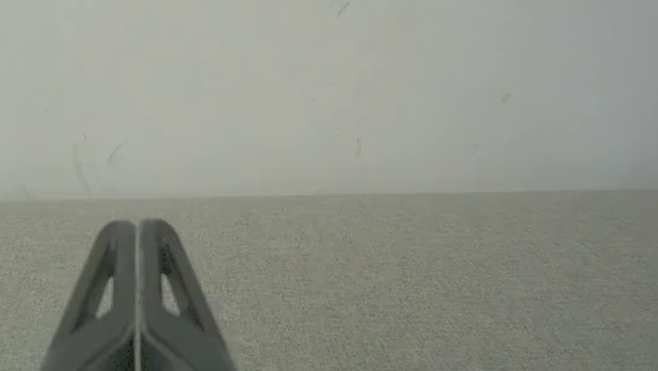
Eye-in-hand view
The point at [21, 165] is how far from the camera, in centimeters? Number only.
49.6

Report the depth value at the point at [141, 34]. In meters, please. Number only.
0.468

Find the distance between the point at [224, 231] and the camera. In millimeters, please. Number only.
395

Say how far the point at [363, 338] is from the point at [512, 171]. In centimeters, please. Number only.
34.7

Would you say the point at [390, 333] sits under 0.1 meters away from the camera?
no

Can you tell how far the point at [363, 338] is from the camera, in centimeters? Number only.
31.5

